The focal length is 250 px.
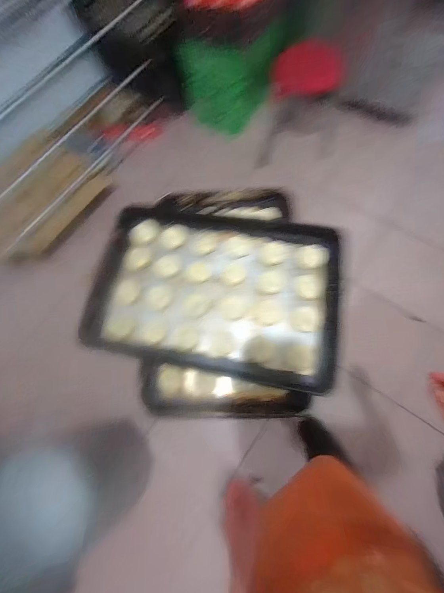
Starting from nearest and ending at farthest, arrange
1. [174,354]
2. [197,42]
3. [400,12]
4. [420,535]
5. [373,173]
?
1. [174,354]
2. [420,535]
3. [400,12]
4. [197,42]
5. [373,173]

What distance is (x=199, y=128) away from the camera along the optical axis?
1632 millimetres

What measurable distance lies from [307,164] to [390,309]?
3.597 ft

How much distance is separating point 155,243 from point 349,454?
136.0cm

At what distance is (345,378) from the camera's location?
125.4 centimetres

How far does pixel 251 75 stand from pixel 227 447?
200.7 cm

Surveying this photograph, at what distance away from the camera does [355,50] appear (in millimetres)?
1341

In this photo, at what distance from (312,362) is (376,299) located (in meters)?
1.004

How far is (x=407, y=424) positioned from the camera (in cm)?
107.1

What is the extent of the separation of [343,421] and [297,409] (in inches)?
35.61

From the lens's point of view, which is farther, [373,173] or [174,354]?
[373,173]

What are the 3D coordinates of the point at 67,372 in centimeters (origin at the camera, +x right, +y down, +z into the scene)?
(-75.7, 37.2, 122.0)

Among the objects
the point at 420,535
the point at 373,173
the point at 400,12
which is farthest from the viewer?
the point at 373,173

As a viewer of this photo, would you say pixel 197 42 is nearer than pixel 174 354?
No

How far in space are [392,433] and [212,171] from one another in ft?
5.997

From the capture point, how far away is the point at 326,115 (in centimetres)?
153.2

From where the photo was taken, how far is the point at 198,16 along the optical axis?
4.217ft

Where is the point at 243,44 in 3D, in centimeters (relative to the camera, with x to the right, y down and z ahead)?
(11.9, -138.8, 137.2)

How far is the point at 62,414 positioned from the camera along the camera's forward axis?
1154mm

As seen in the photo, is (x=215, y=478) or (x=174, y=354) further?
(x=215, y=478)

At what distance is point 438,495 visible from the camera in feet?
3.253

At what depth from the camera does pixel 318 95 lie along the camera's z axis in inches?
58.55

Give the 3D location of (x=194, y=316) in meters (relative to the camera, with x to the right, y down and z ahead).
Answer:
(-0.070, 0.051, 0.640)
